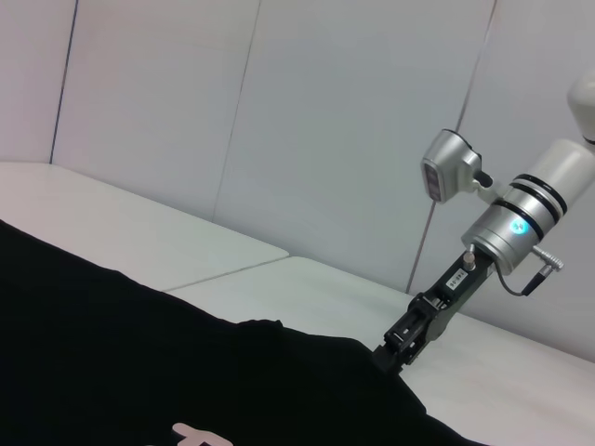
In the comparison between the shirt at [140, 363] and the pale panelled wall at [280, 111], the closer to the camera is the shirt.
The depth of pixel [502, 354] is 28 inches.
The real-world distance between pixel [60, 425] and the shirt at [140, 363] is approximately 4 inches.
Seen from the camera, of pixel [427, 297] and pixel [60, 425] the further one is pixel [427, 297].
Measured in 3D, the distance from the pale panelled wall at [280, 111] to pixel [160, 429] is 25 inches.
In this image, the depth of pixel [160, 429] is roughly 15 inches.
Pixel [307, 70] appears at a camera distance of 35 inches.
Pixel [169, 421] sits 16 inches from the camera.
